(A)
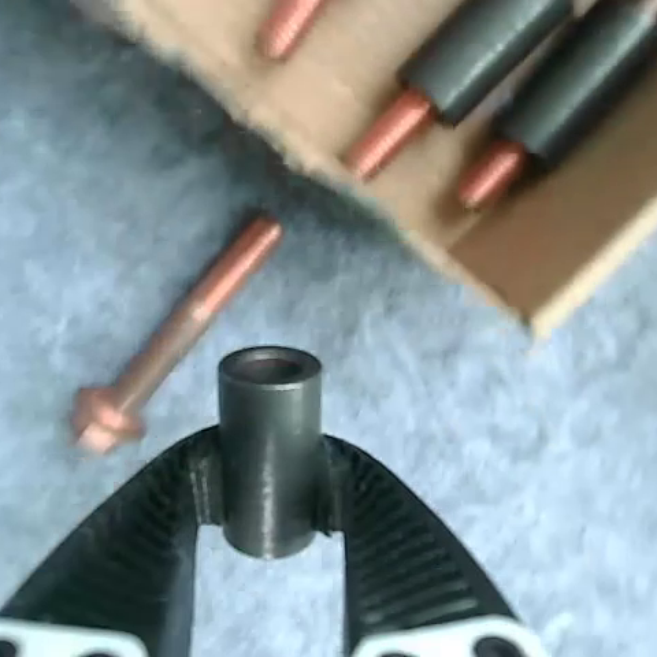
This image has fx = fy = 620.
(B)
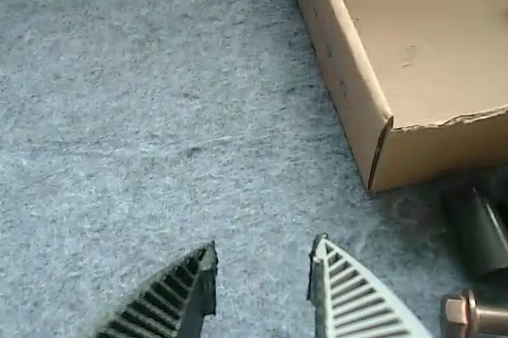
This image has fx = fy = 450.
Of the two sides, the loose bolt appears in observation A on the left.
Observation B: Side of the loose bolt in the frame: right.
